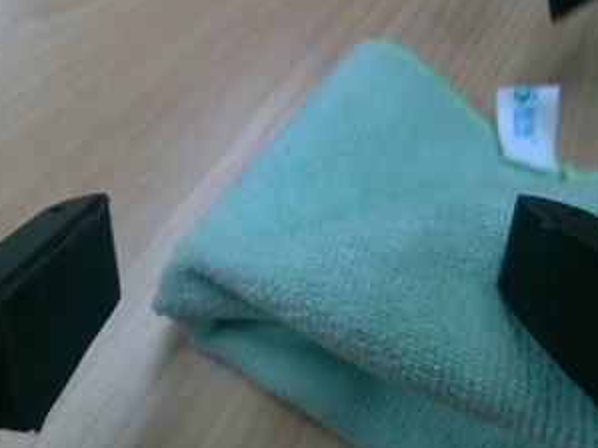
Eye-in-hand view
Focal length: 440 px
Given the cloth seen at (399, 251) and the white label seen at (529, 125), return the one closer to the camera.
the cloth

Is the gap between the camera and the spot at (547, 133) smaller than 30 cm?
yes

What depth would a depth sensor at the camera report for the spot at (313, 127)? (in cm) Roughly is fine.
15 cm

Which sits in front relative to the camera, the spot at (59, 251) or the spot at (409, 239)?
the spot at (59, 251)

